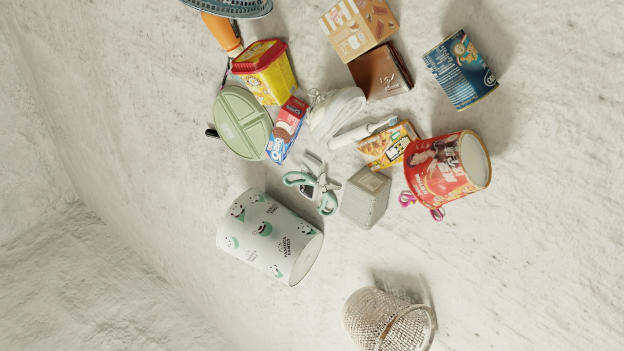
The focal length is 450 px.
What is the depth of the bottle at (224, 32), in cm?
107.9
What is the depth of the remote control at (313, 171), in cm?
121.2
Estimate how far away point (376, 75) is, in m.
0.848
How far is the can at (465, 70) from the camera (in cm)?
72.2
